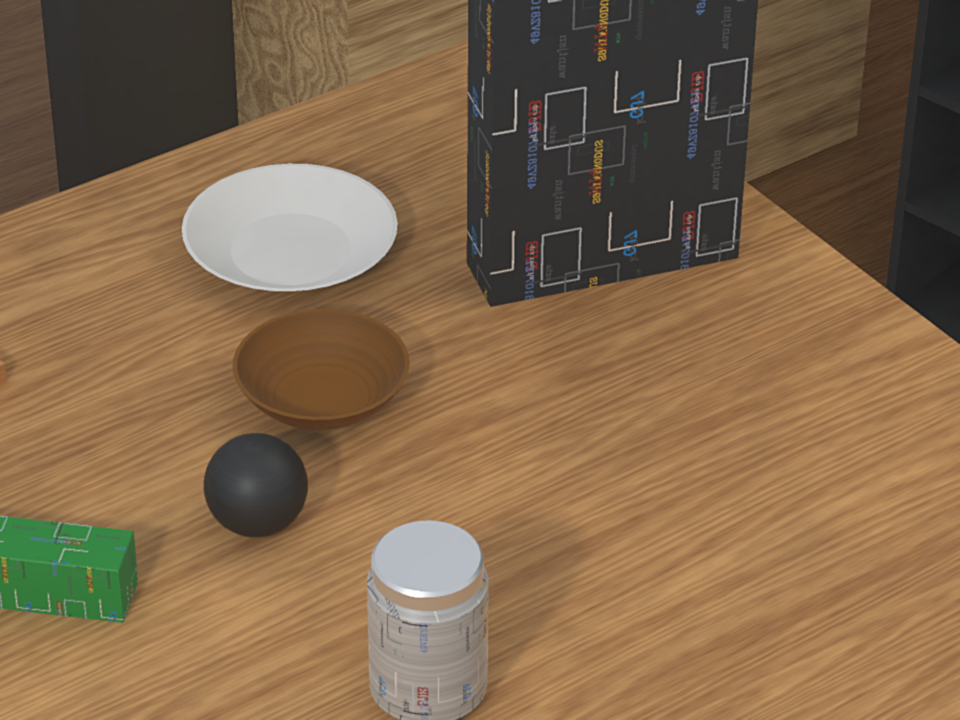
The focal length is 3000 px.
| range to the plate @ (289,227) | 7 feet |
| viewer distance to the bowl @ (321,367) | 7 feet |
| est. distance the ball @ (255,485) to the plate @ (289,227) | 1 foot |
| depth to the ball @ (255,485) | 6 feet |
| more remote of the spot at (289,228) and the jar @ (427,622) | The spot at (289,228) |
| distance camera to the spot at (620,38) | 7 feet |
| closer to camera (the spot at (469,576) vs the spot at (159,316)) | The spot at (469,576) |
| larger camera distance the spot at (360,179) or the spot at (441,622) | The spot at (360,179) |
